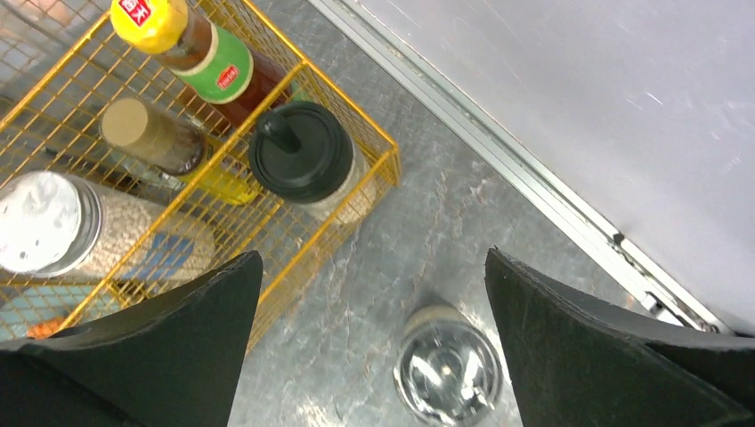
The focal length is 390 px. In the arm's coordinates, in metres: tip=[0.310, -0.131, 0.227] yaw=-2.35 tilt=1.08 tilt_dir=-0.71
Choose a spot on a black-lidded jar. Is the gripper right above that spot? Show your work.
Black-lidded jar: at (307, 162)
Going straight down, the gripper lands at: (403, 276)
Offset right in the picture ≈ -0.048 m
Offset up in the picture ≈ 0.063 m
Picture right, in the arm's axes = (cos(yaw), sin(yaw)) = (cos(-2.35), sin(-2.35)) = (-0.703, -0.711)
Picture up, in the arm's axes = (-sin(yaw), cos(yaw)) = (0.711, -0.703)
Move = offset right * picture right + offset up * picture up = -0.048 * (-0.703, -0.711) + 0.063 * (0.711, -0.703) = (0.079, -0.010) m
New position = tip + move = (0.310, -0.131) + (0.079, -0.010) = (0.389, -0.141) m
Distance to move = sqrt(0.079^2 + (-0.010)^2) = 0.080 m
Lined up (within 0.02 m)? 0.080 >= 0.02, so no
